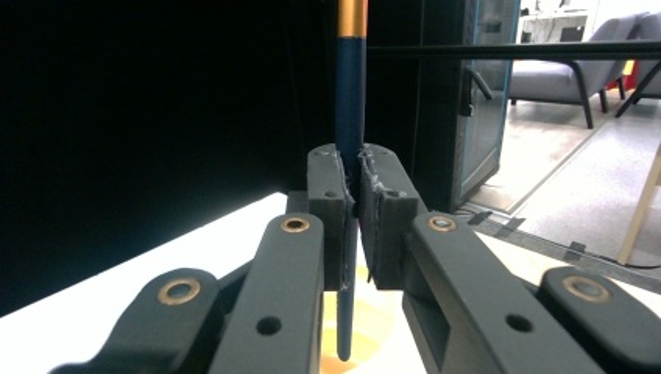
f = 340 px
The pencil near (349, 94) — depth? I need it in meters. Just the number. 0.093
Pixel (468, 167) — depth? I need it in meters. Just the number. 1.622
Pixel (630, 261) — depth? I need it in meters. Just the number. 1.290
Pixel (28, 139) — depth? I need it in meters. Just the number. 0.536
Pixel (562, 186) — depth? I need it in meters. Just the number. 1.865
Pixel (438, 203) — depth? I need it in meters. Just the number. 1.520
